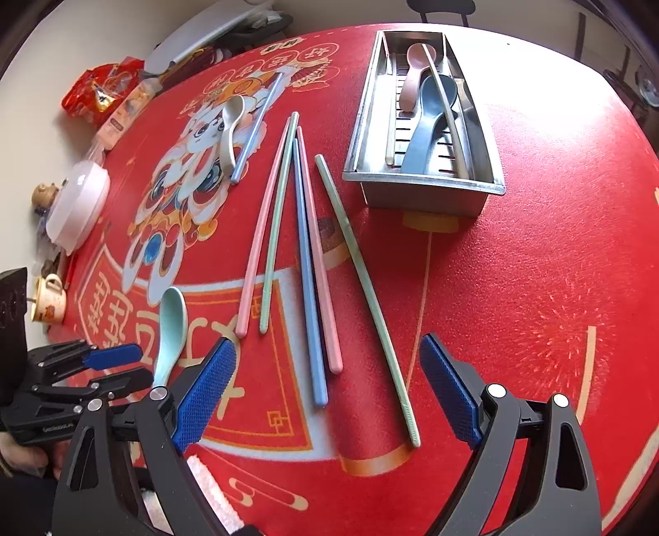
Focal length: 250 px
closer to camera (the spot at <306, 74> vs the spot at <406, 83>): the spot at <406, 83>
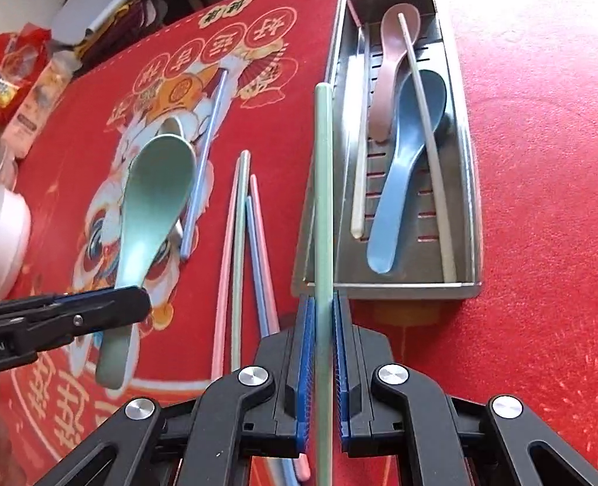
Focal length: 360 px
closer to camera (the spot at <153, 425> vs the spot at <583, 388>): the spot at <153, 425>
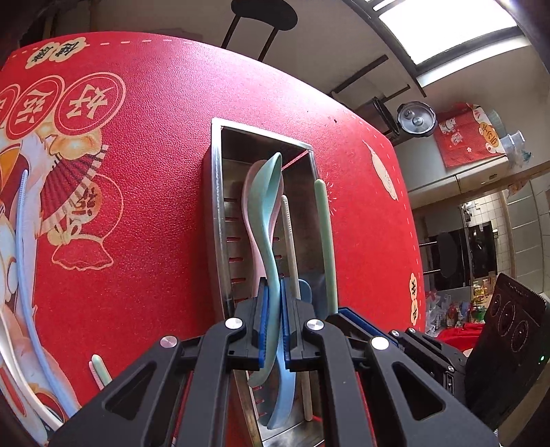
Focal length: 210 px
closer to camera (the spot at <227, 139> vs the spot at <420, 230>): the spot at <227, 139>
